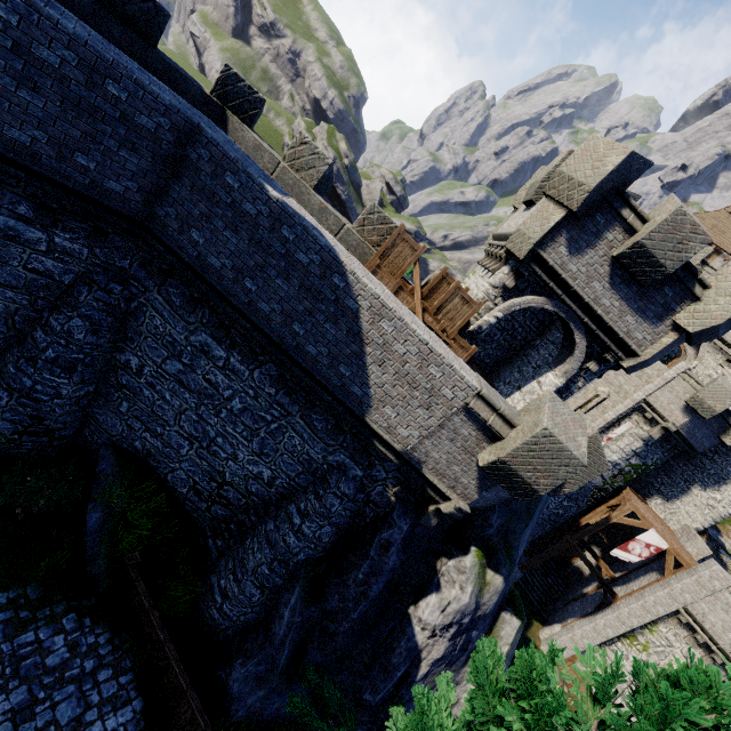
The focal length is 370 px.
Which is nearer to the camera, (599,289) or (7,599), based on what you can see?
(7,599)

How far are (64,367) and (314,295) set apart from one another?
711cm

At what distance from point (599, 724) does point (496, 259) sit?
1192 cm

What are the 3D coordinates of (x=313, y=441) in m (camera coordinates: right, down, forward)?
(-1.45, 2.12, 10.21)

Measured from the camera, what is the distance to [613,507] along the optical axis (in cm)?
2381

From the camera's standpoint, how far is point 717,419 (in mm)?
20953

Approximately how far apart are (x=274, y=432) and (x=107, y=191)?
6794 mm

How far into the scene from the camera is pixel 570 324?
38.4 feet

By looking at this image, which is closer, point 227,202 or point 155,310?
point 227,202

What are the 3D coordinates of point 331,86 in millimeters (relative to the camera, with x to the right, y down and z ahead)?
(-6707, -55586, 72750)

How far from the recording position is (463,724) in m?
8.36

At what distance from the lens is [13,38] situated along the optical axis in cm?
582

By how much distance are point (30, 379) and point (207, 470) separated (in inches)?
200

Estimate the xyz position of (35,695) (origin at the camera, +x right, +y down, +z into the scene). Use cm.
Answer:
(-700, 700, 776)

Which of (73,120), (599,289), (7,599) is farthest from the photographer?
(599,289)

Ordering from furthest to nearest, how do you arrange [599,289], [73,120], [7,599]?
[599,289] > [7,599] > [73,120]

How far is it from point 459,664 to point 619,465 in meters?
18.0

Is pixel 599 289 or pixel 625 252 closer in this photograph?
pixel 625 252

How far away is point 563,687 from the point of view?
835 inches

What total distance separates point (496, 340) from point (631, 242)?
22.5ft

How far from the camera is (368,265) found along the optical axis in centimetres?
1145

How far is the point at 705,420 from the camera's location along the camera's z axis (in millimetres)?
20969

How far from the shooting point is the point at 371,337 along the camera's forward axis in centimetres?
839
